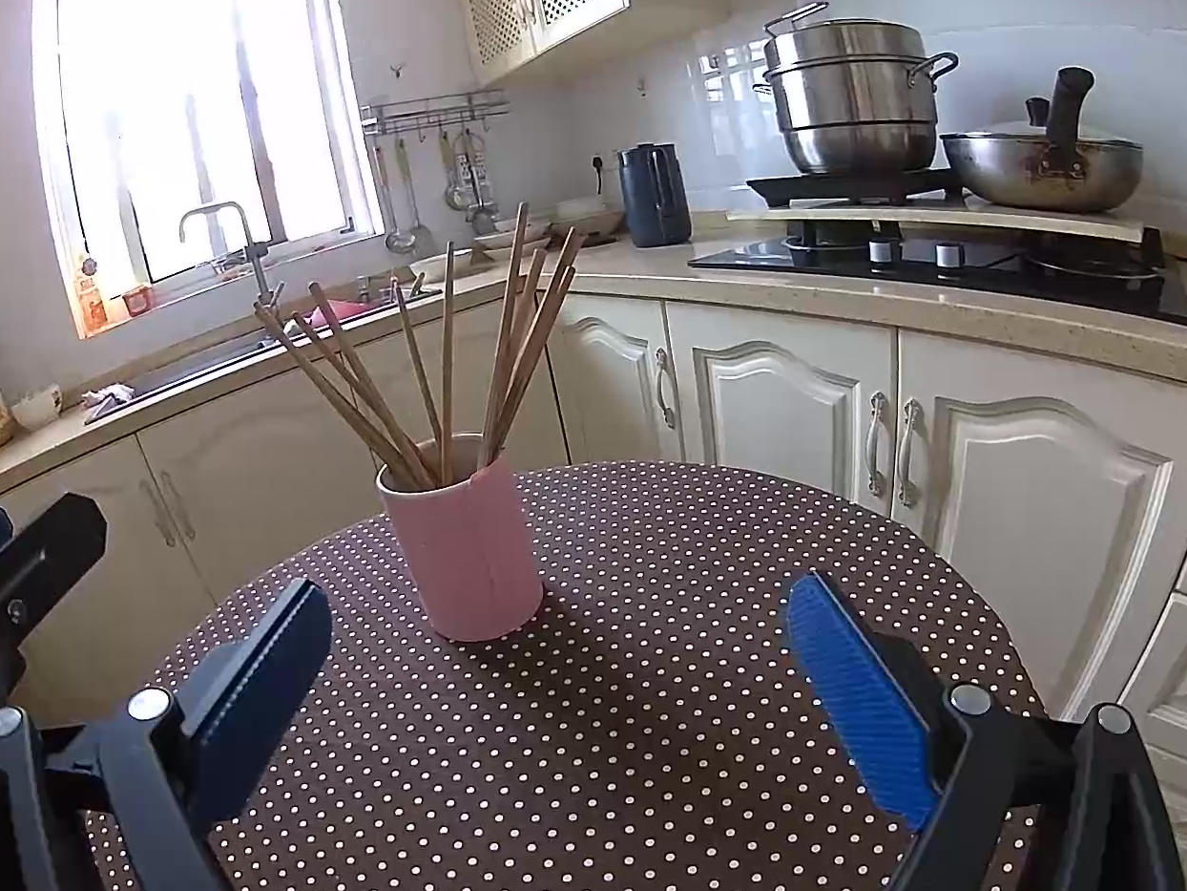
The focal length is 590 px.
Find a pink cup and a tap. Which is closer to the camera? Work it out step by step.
Pink cup: at (463, 540), depth ≈ 33.3 cm
Tap: at (251, 250), depth ≈ 130.3 cm
Depths: 33.3 < 130.3
Closer to the camera: pink cup
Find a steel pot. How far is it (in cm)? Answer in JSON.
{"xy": [1004, 177], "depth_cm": 54.3}
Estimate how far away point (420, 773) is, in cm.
26.3
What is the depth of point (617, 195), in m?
1.802
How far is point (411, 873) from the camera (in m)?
0.204
